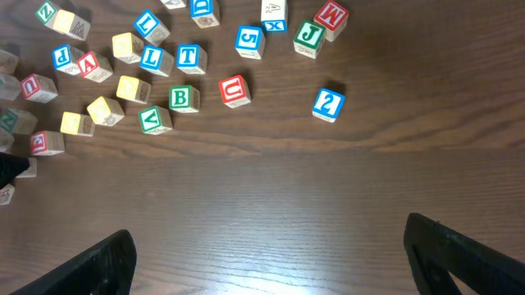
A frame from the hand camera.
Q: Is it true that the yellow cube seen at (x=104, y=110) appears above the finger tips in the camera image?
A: yes
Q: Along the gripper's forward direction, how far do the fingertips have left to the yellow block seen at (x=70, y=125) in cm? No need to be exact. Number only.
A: 28
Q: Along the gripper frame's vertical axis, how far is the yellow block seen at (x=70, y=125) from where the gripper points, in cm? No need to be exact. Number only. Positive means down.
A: 6
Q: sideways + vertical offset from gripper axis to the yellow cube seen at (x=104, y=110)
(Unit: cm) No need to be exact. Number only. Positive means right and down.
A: -22, 4
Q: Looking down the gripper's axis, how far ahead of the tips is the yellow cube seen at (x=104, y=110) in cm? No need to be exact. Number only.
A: 28
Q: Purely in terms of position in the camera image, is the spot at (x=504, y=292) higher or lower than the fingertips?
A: lower
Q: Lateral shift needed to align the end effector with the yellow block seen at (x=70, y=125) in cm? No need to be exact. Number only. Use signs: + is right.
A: -27
